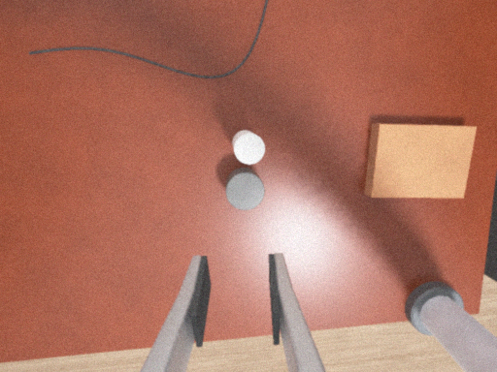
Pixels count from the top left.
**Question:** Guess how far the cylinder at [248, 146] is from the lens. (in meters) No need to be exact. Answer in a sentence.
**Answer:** The range from the camera to the cylinder at [248, 146] is 0.35 metres.

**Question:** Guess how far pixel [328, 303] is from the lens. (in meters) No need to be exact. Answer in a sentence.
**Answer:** The range from the camera to pixel [328, 303] is 0.50 metres.

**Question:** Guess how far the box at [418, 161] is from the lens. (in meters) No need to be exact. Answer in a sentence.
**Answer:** The range from the camera to the box is 0.44 metres.

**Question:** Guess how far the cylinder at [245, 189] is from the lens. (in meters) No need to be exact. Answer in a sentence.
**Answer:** The range from the camera to the cylinder at [245, 189] is 0.41 metres.

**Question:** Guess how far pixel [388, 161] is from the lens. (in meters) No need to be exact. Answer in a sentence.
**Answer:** The range from the camera to pixel [388, 161] is 0.43 metres.

